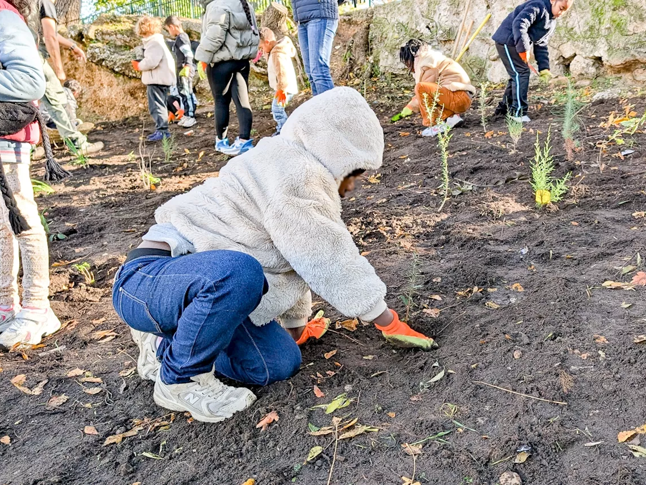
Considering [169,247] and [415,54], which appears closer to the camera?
[169,247]

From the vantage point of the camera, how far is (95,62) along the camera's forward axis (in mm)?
9761

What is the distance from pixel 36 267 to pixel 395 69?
281 inches

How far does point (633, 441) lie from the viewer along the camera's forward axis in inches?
63.8

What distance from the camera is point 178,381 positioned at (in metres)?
1.98

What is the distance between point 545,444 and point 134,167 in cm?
523

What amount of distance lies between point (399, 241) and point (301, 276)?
4.93 feet

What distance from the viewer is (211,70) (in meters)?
5.41

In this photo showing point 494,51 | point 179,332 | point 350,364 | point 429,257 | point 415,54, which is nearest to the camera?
point 179,332

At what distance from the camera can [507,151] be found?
14.8 feet

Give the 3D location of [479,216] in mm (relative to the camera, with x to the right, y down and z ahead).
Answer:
(955, -160, 3468)

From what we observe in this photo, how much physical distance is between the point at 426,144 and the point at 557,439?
148 inches

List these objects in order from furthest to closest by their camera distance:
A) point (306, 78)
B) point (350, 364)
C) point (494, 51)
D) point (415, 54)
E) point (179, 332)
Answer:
point (306, 78)
point (494, 51)
point (415, 54)
point (350, 364)
point (179, 332)

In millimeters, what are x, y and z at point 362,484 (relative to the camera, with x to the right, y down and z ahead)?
(115, 697, 1649)

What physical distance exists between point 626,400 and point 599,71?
6416mm

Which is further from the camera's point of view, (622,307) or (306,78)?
(306,78)

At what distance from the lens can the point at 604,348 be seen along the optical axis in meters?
2.03

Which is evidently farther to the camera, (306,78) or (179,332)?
(306,78)

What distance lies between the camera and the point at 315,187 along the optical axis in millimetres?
1905

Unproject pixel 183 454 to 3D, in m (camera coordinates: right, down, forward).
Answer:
(-0.46, 0.69, 1.89)

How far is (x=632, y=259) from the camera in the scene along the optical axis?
2653 millimetres

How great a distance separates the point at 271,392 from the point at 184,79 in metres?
7.26

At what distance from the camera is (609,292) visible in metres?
2.40
